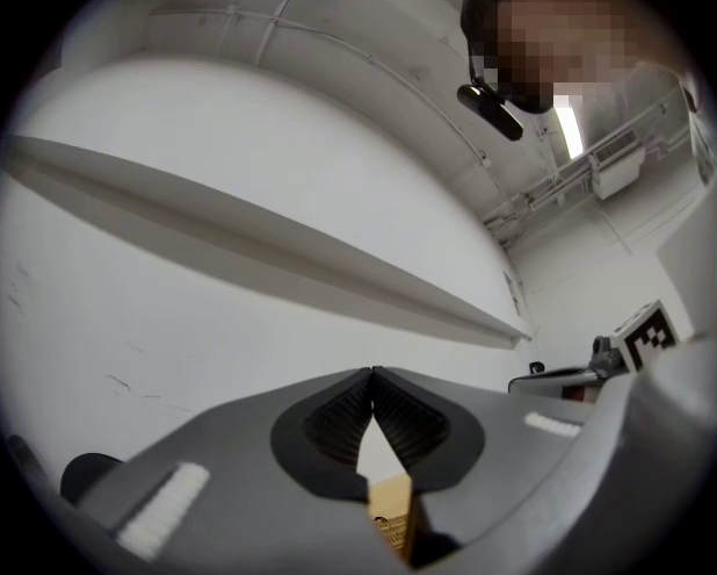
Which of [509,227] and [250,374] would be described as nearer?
[250,374]

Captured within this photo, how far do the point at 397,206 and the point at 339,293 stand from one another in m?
0.486

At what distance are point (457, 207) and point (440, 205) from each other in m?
0.525

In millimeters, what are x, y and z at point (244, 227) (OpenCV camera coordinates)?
(-327, -171, 436)

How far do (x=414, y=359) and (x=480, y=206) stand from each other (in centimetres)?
230.8

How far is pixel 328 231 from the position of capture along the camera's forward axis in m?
0.454

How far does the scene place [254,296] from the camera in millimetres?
445

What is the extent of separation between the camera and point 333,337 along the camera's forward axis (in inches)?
20.79

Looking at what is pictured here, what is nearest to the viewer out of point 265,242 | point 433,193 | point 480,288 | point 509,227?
point 265,242

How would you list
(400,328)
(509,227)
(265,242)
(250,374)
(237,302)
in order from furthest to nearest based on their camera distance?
(509,227), (400,328), (265,242), (237,302), (250,374)

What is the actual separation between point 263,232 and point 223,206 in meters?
0.132

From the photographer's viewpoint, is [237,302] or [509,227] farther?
[509,227]

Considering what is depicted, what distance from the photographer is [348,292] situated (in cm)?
62.1

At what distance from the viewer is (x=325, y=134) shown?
2.272 feet

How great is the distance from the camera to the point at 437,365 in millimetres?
737

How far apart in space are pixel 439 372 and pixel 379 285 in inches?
19.64

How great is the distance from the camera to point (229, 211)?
383 millimetres

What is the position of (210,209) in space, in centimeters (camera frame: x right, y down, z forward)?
(-40.4, -20.9, 37.2)

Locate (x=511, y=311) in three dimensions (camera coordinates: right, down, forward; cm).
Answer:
(141.2, 23.3, 129.9)

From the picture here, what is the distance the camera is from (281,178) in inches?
17.30

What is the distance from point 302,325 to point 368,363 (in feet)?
0.819

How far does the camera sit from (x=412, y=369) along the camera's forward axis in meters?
0.643

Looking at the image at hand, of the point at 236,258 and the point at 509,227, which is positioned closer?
the point at 236,258
